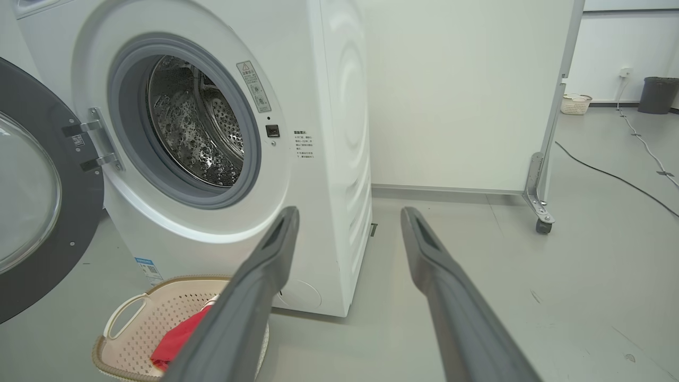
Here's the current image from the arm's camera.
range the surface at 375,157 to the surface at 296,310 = 69 centimetres.
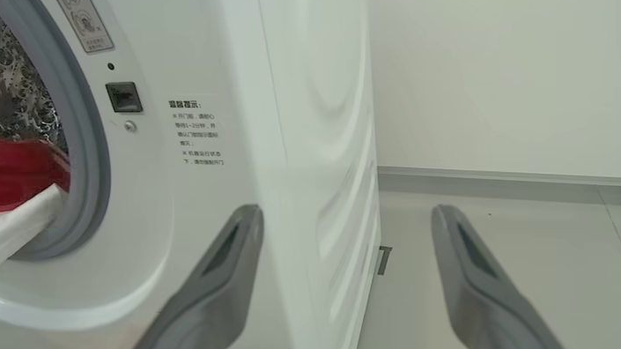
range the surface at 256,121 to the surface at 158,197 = 12 centimetres.
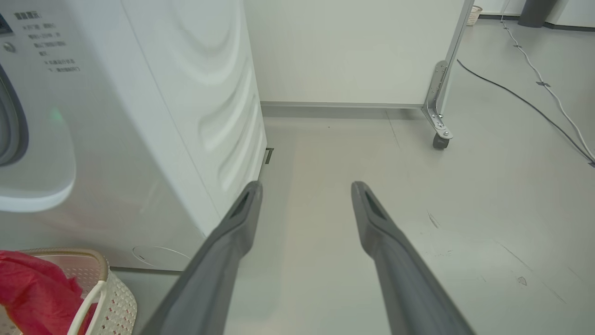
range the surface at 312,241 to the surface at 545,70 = 196 centimetres.
